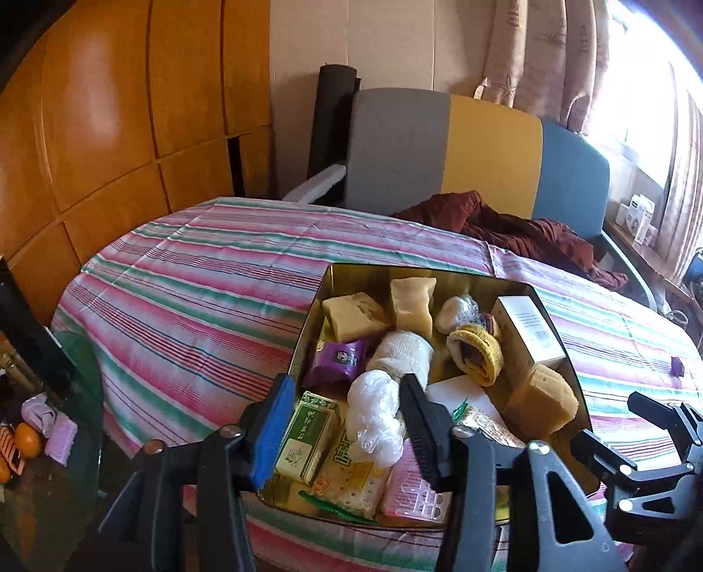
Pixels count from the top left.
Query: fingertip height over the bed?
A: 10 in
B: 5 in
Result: B
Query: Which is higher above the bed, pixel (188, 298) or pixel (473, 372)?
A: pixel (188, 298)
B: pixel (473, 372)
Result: B
